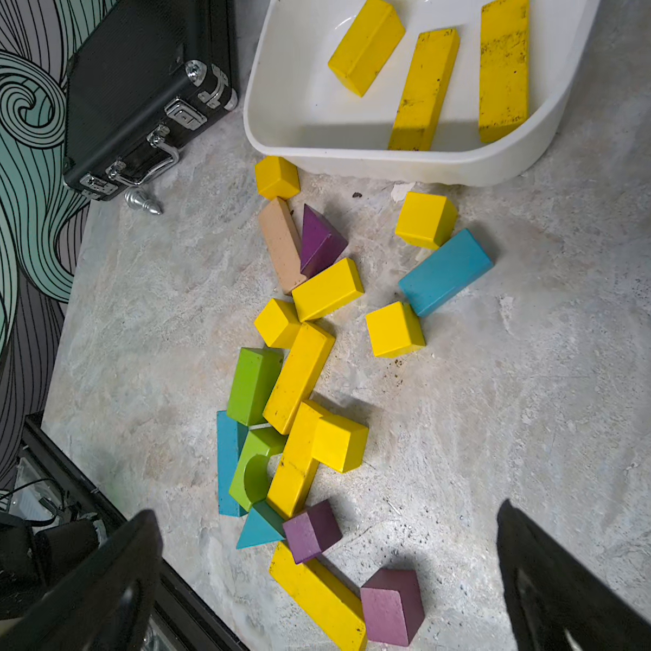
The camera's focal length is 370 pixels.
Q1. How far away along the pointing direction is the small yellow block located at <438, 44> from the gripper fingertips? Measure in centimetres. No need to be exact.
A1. roughly 28 centimetres

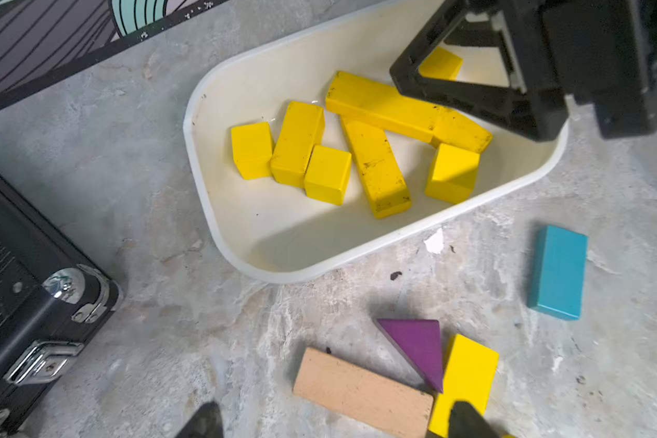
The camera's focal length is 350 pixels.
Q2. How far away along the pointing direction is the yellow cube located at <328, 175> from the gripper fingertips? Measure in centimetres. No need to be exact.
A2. roughly 18 centimetres

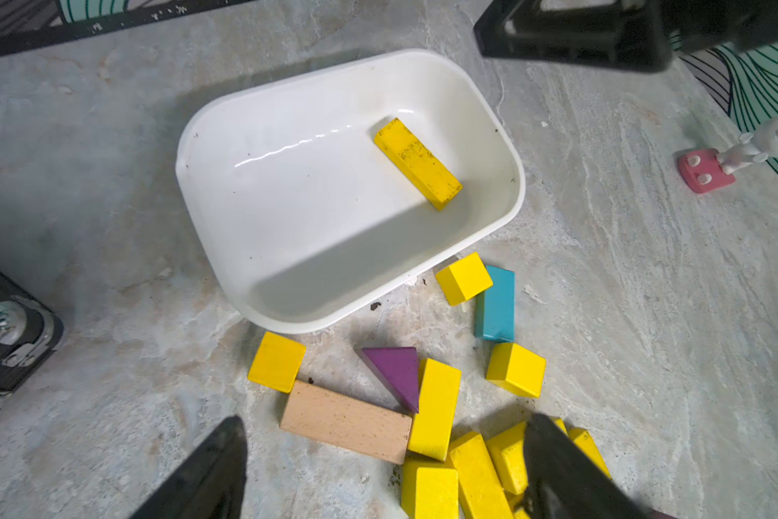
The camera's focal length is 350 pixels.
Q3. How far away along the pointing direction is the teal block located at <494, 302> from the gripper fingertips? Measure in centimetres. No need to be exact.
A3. roughly 18 centimetres

